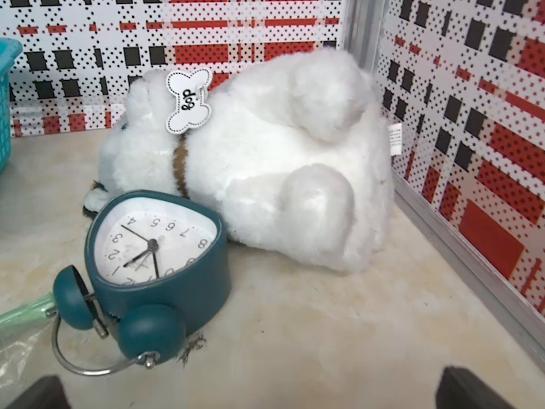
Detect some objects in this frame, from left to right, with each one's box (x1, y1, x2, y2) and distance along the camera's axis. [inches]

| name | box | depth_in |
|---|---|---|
| teal alarm clock | [52, 190, 231, 376] | 9.1 |
| white plush dog | [84, 48, 393, 271] | 9.9 |

